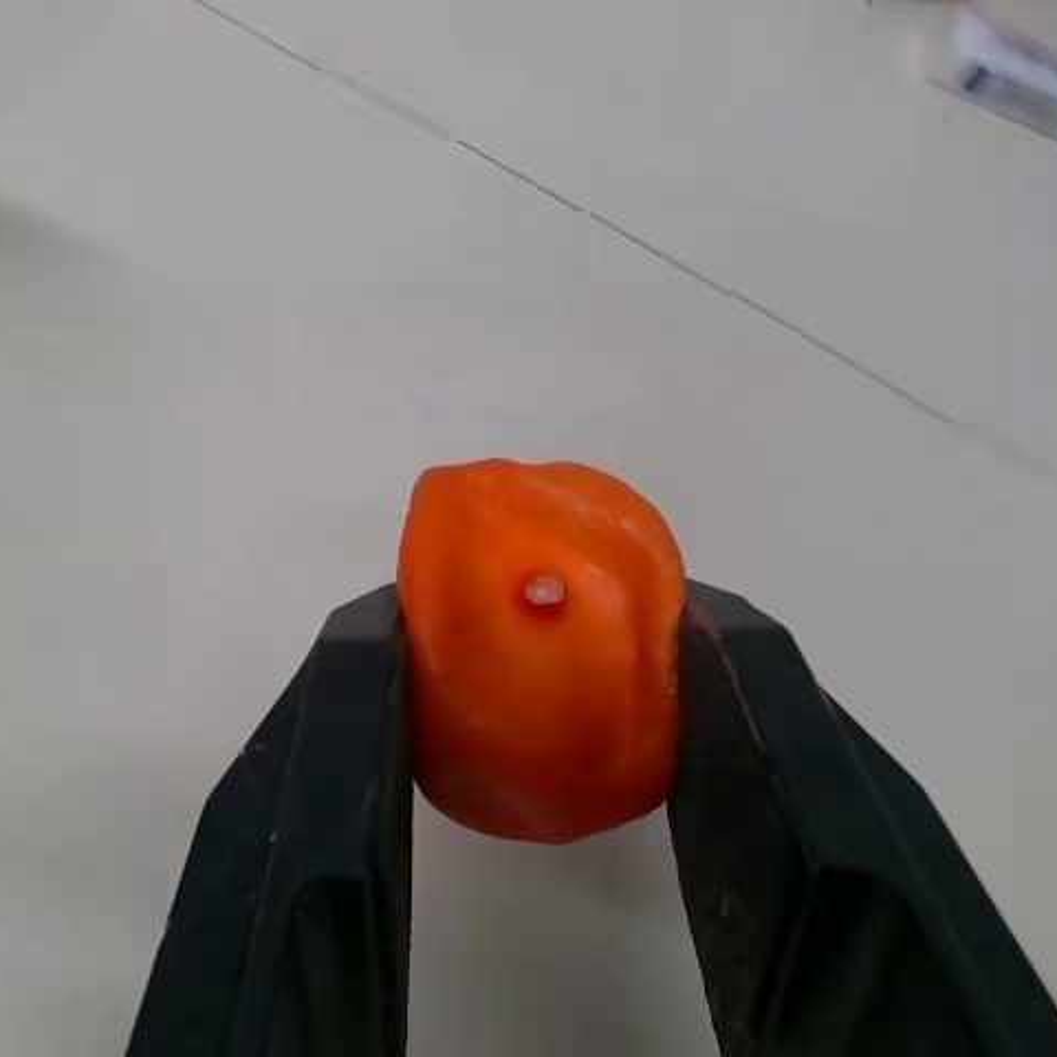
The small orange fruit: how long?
4 cm
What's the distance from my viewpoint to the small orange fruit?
8 cm
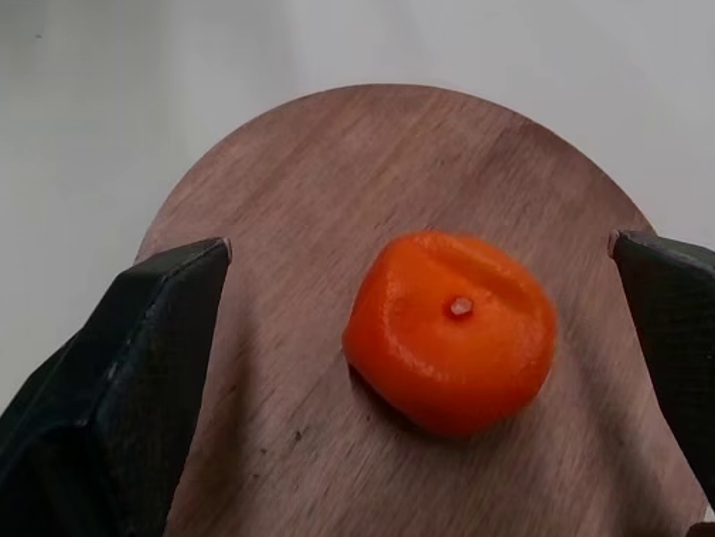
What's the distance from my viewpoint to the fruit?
10 cm
